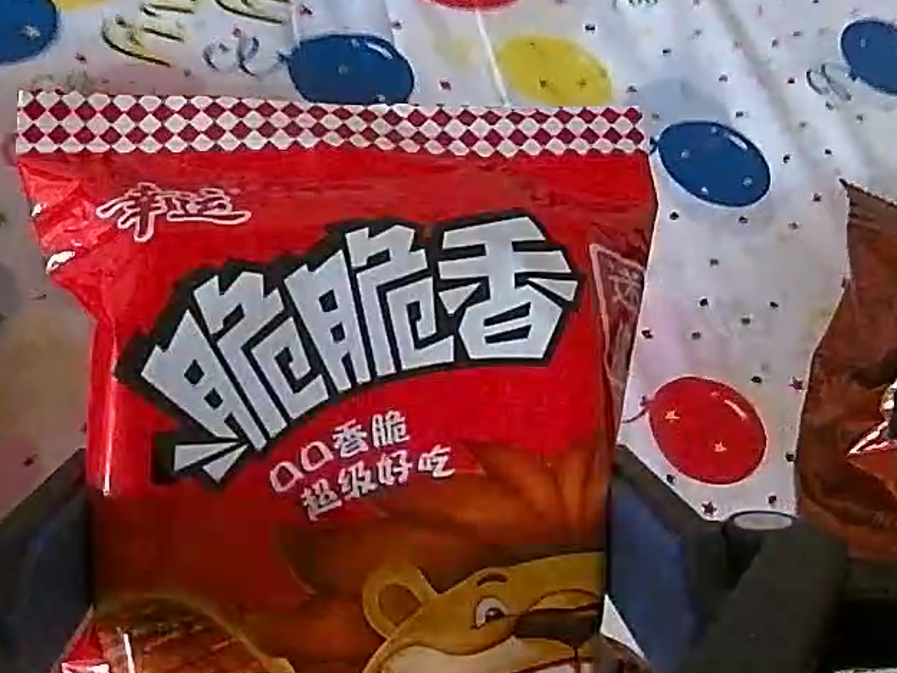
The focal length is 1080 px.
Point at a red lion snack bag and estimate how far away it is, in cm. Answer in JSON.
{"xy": [365, 322], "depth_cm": 13.2}
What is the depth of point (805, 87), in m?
0.400
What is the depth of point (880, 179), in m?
0.381
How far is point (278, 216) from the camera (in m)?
0.134
